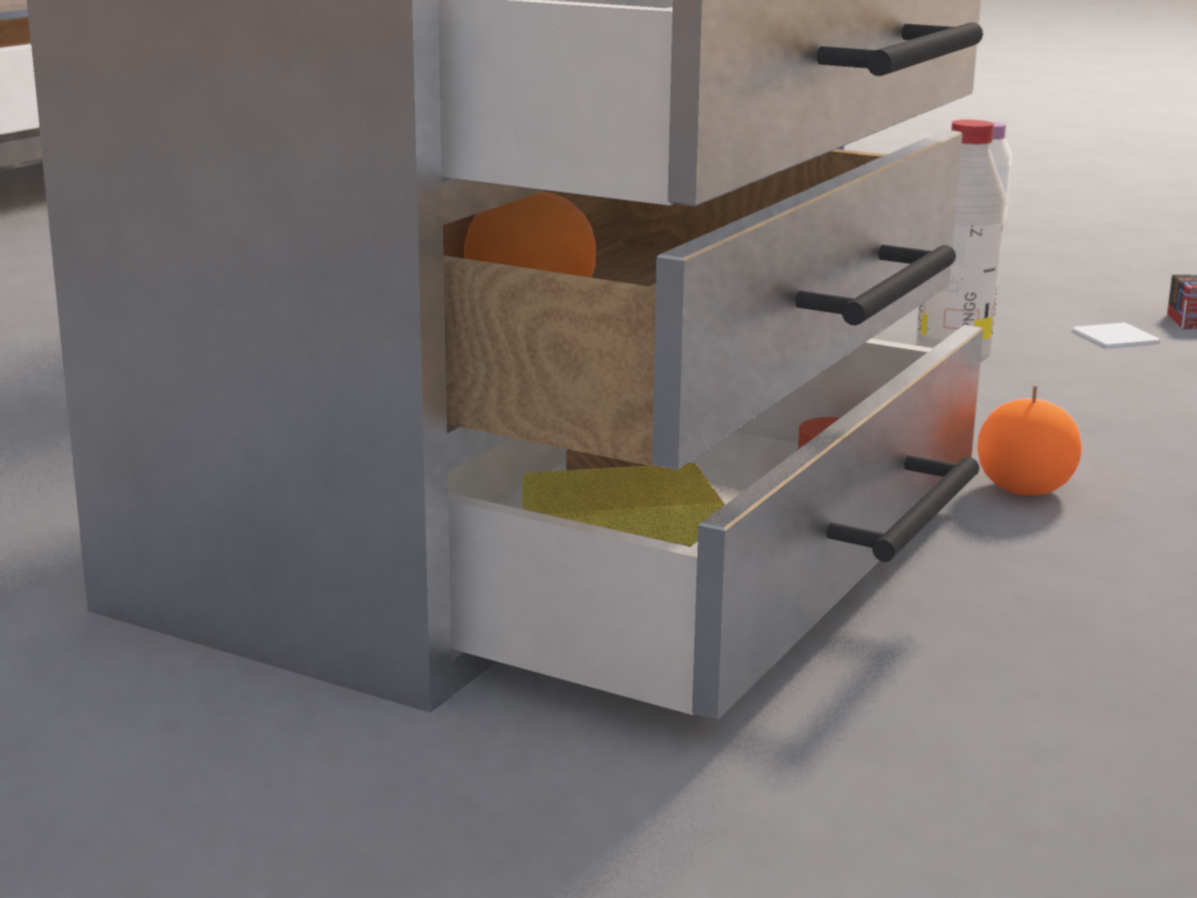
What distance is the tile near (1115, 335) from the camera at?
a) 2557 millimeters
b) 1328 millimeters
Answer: b
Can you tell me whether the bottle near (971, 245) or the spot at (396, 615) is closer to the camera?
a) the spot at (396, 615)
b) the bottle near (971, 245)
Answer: a
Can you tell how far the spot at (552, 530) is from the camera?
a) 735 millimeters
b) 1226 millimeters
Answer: a
